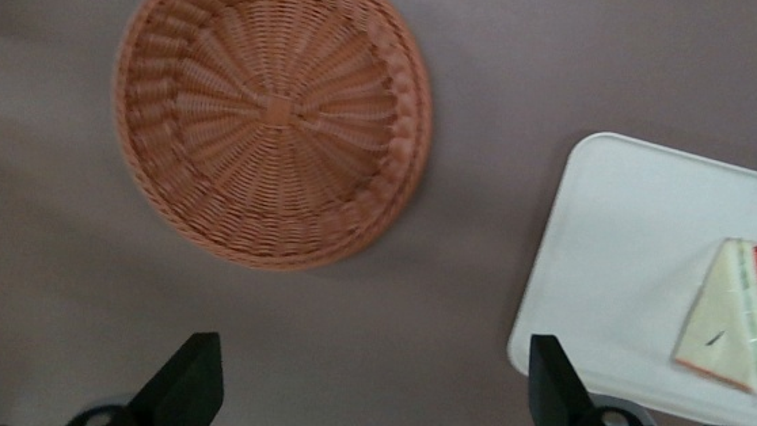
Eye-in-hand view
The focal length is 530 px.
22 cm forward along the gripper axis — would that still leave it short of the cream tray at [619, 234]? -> yes
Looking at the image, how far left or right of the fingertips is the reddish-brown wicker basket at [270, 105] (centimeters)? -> 12.9 cm to the left
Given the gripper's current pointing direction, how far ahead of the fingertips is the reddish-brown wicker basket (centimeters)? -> 36.0 cm
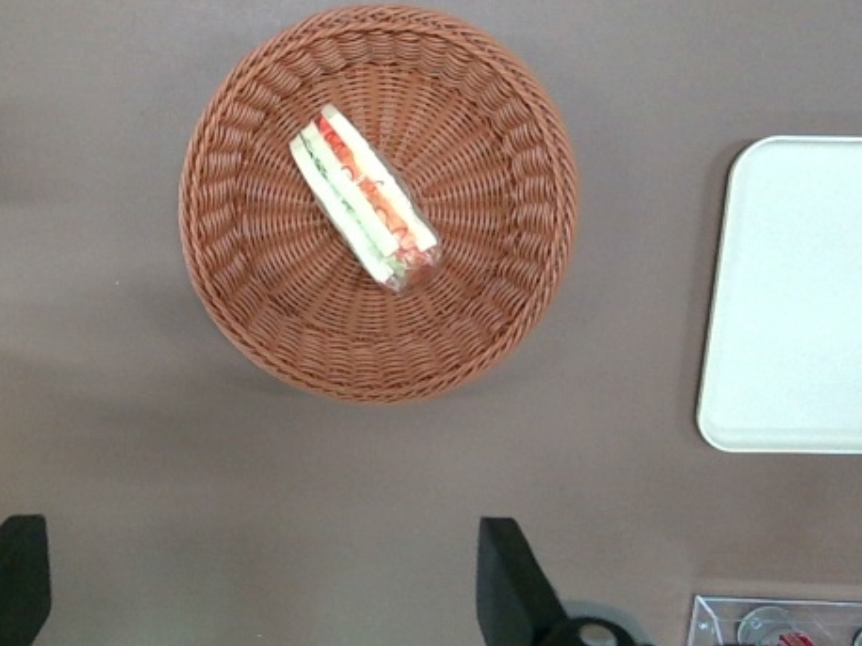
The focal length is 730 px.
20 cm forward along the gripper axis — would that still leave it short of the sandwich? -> yes
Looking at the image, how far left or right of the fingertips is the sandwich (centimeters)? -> 4.3 cm to the right
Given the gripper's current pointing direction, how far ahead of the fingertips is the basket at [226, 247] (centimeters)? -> 41.9 cm
